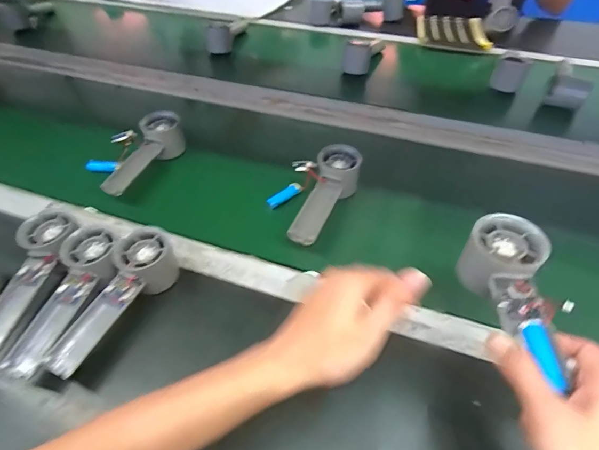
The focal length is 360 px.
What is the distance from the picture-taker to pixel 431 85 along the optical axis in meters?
1.014

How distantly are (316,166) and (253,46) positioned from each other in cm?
53.0

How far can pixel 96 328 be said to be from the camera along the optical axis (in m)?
0.352

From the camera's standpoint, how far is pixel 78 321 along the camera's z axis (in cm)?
35.7

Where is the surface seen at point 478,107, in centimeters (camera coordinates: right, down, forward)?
(49.9, -32.8, 101.4)

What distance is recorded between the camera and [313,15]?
896 mm

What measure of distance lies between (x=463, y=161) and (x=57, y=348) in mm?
628

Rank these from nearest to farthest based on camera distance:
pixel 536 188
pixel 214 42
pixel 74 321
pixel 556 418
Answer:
pixel 556 418 → pixel 74 321 → pixel 536 188 → pixel 214 42

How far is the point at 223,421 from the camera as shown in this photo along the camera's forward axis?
25.8 centimetres

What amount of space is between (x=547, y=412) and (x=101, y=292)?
15.27 inches

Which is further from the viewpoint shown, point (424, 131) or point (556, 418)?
point (424, 131)

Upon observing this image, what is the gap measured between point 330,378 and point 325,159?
305mm

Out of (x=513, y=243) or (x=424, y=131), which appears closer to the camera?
(x=513, y=243)

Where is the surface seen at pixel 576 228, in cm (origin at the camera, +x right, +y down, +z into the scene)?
(43.1, 0.5, 57.8)

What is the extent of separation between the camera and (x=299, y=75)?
99.3cm

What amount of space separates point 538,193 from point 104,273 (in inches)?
25.35

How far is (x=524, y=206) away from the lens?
2.006ft

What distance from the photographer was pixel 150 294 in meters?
0.391

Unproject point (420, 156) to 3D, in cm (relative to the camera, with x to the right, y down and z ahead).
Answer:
(21.2, -12.1, 63.7)

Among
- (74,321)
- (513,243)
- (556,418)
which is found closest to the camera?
(556,418)

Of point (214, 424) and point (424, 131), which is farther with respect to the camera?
point (424, 131)

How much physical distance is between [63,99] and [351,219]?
2.547ft

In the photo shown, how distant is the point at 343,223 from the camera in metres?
0.491
